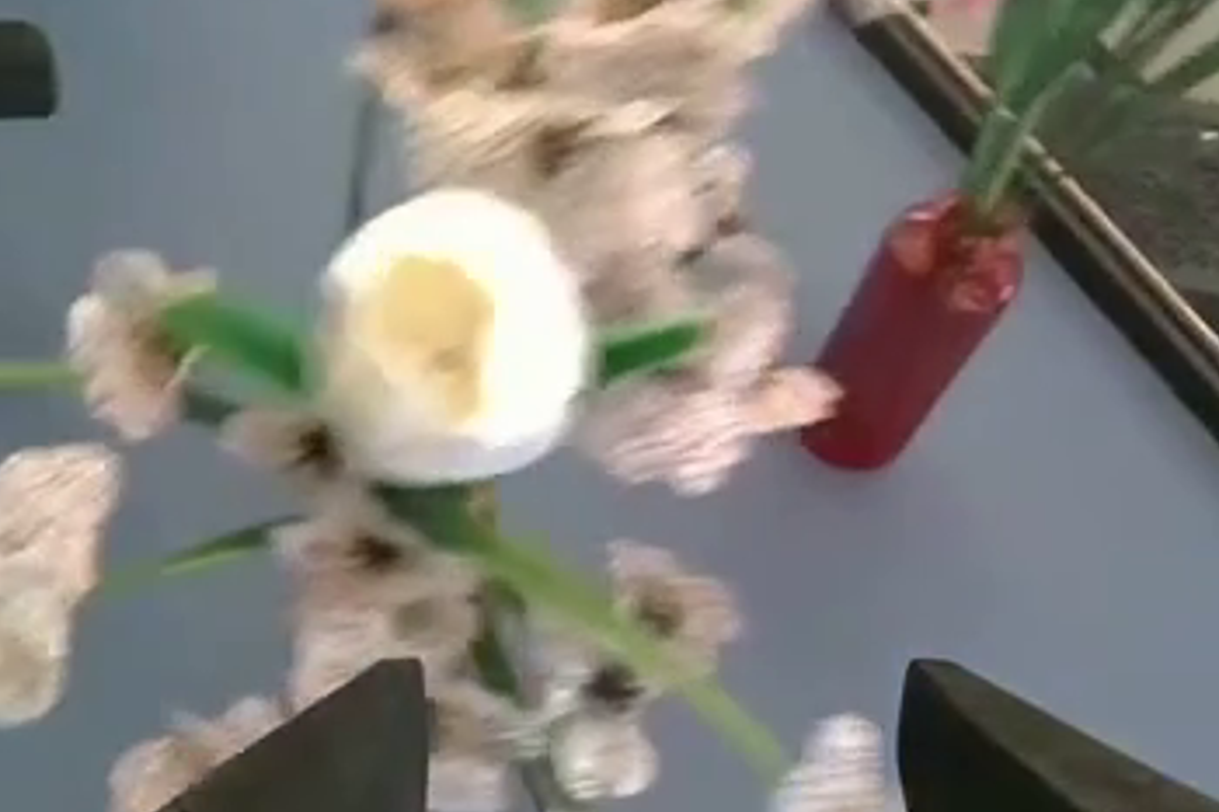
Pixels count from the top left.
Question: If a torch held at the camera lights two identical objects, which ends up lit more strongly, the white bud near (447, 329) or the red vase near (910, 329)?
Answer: The white bud

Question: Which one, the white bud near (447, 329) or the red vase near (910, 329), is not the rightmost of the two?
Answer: The white bud

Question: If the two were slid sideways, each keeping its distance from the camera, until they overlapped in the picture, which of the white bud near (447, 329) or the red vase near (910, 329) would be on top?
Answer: The white bud

